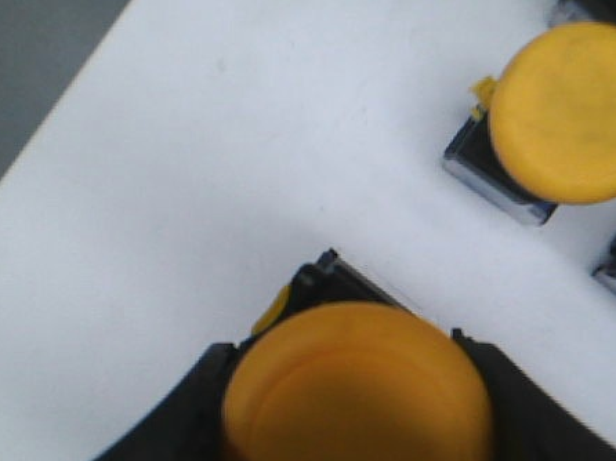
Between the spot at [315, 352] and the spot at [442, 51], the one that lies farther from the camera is the spot at [442, 51].
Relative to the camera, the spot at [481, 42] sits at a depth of 21.5 cm.
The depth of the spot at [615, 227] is 21.1 cm.
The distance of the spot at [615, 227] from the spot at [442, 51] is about 7.8 cm.
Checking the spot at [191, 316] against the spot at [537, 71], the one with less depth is the spot at [537, 71].
